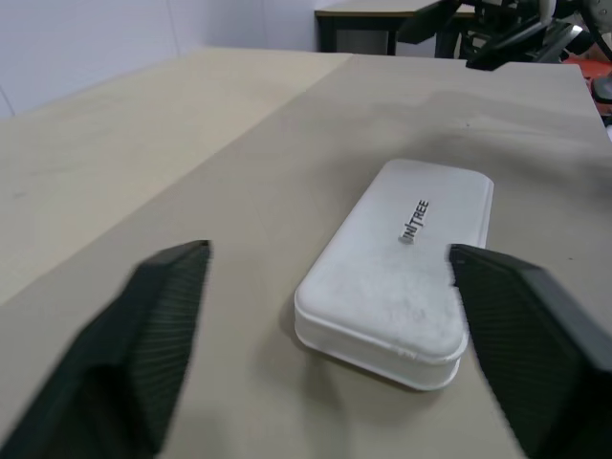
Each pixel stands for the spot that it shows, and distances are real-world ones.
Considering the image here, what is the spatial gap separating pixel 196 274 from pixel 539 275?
73mm

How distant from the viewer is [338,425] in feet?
0.524

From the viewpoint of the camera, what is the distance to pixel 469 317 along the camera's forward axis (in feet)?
0.296

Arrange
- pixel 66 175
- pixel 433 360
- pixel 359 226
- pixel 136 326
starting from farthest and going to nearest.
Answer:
pixel 66 175, pixel 359 226, pixel 433 360, pixel 136 326

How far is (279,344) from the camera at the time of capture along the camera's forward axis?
0.644 ft

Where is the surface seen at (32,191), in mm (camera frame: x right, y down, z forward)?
(-252, -36, 343)

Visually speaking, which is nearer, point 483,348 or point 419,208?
point 483,348

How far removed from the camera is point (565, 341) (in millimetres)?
60

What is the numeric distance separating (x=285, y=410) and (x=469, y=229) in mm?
152

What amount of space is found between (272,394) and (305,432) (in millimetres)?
24

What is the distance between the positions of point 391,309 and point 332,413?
53 millimetres

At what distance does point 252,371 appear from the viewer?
184 millimetres

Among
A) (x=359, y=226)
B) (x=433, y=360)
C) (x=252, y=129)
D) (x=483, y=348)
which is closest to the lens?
(x=483, y=348)

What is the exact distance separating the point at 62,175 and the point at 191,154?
12.5cm

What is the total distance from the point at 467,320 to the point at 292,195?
233 mm

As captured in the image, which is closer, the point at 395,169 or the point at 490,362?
the point at 490,362

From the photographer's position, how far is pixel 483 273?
0.085 meters

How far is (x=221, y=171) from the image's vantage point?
14.31 inches

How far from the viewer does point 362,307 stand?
17.9cm

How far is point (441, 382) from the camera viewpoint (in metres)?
0.168

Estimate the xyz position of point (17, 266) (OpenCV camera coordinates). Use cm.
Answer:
(-19.7, 2.5, 25.5)

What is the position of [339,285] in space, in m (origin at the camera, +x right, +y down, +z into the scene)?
(0.017, 0.028, 0.190)

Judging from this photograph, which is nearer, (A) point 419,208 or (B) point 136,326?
(B) point 136,326
